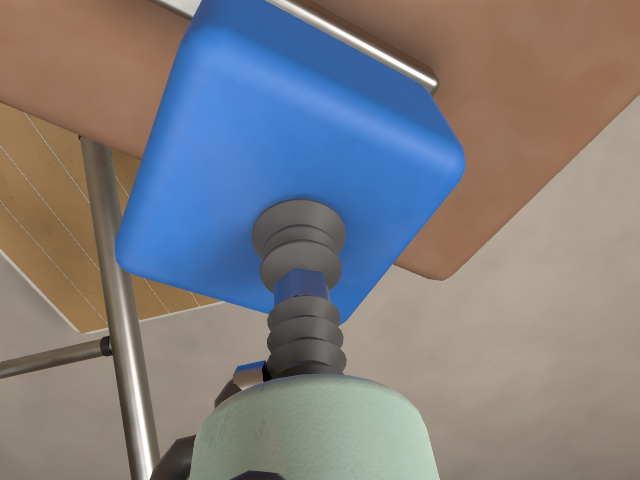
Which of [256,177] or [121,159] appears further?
[121,159]

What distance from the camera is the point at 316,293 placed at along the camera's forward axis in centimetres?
10.3

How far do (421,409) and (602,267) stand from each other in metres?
0.99

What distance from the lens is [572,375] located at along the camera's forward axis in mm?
2036

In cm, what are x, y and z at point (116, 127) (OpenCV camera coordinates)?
(-13.5, -7.4, 31.3)

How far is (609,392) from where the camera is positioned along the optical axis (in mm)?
2150

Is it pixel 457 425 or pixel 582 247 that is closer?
pixel 582 247

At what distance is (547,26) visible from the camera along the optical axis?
28.9cm

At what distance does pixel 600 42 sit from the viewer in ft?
0.97

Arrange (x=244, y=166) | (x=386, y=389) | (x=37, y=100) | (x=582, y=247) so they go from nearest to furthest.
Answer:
(x=386, y=389) < (x=244, y=166) < (x=37, y=100) < (x=582, y=247)

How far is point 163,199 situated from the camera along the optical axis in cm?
11.6

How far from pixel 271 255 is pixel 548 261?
1651mm

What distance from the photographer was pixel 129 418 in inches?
32.09

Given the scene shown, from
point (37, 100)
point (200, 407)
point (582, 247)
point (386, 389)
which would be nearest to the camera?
point (386, 389)

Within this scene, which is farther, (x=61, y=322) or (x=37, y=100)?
(x=61, y=322)

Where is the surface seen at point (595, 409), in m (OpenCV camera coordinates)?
(1.308, 0.805, 2.244)

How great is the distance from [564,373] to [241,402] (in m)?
2.29

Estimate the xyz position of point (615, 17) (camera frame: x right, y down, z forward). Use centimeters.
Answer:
(18.0, -13.6, 28.8)

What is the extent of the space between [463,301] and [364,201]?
1646mm

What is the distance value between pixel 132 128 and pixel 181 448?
0.898 ft

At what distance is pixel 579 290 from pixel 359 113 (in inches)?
71.86

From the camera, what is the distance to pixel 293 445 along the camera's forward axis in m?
0.06

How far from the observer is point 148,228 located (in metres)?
0.12
